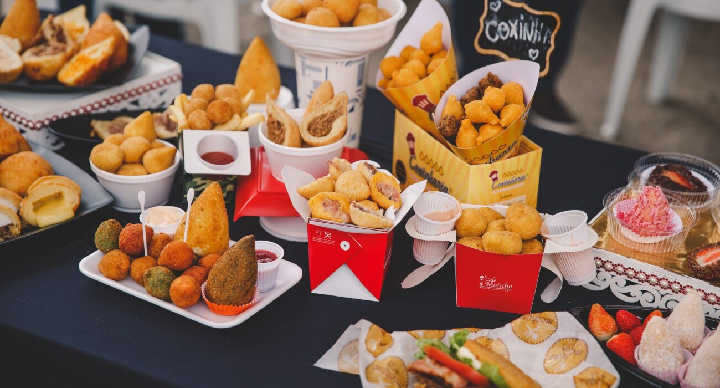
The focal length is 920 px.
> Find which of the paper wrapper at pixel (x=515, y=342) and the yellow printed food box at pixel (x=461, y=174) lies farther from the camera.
In this photo, of the paper wrapper at pixel (x=515, y=342) and the yellow printed food box at pixel (x=461, y=174), the more distant one is the yellow printed food box.
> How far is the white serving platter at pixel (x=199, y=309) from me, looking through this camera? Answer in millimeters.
The depth of the white serving platter at pixel (x=199, y=309) is 961 millimeters.
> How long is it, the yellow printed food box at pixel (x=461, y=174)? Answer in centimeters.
The length of the yellow printed food box at pixel (x=461, y=174) is about 17.9 centimeters.
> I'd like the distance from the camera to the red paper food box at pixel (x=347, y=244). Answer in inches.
The z-distance from the camera to the red paper food box at pixel (x=347, y=244) is 38.4 inches.
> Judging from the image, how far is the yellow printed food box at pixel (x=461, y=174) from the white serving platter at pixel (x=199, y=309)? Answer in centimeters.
Measured in 3D, the distance from the yellow printed food box at pixel (x=461, y=174) to the white serving platter at pixel (x=199, y=309) is 34.2 centimeters.
